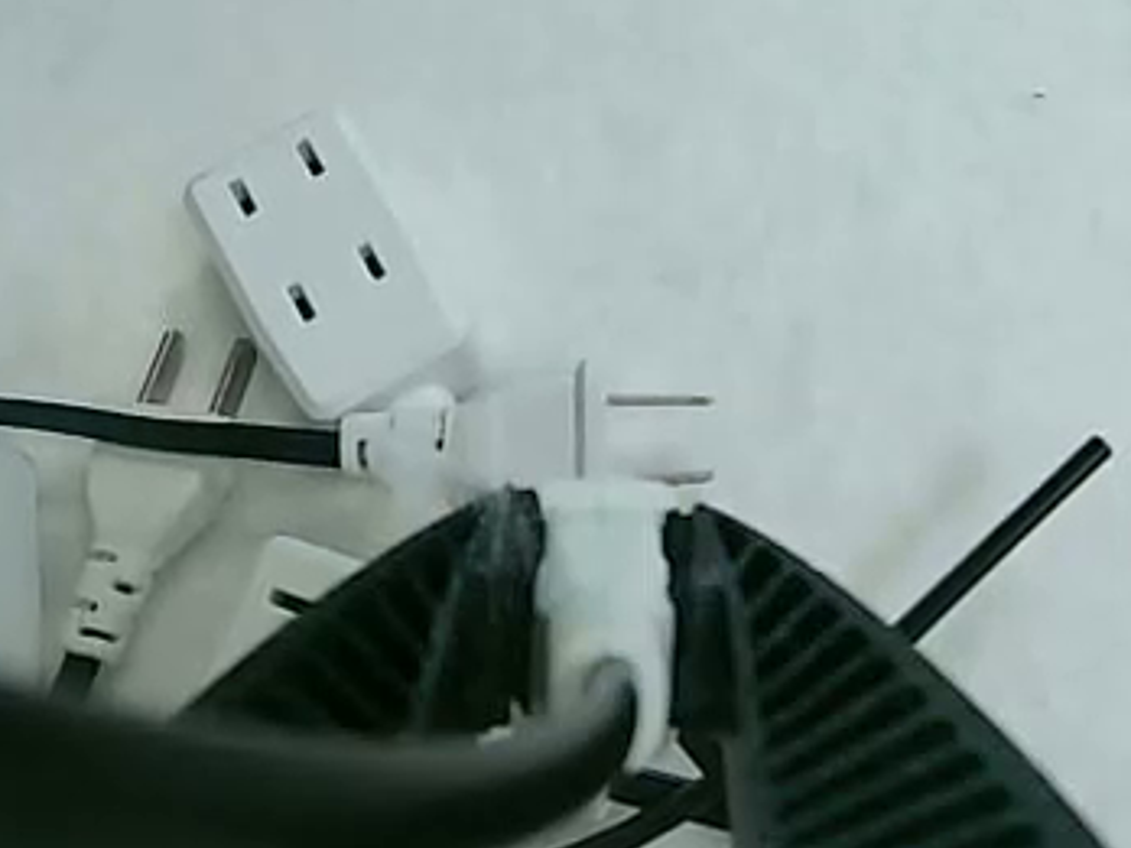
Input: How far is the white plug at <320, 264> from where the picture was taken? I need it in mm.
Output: 227
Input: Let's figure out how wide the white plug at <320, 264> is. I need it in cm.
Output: 3
